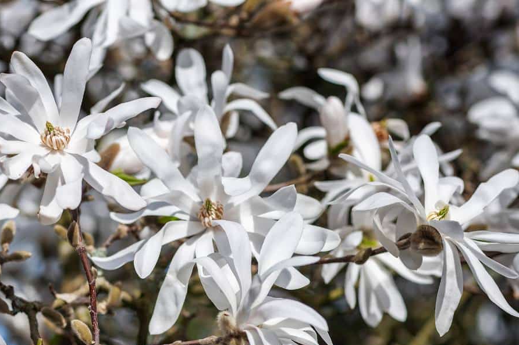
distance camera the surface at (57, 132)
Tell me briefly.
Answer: The camera is 41.6 centimeters from the surface at (57, 132).
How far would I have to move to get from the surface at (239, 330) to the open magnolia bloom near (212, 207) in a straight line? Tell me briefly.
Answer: Close to 6.2 centimeters.
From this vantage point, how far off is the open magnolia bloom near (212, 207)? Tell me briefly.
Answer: Approximately 42.3 centimeters.
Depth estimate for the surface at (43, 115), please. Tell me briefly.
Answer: About 41.6 centimeters from the camera.
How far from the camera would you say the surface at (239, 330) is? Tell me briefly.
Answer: I'd say 38.7 centimeters.
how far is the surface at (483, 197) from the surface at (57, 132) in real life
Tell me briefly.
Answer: They're about 18.1 centimeters apart.
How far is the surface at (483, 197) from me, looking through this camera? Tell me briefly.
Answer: 42.6 centimeters, roughly.
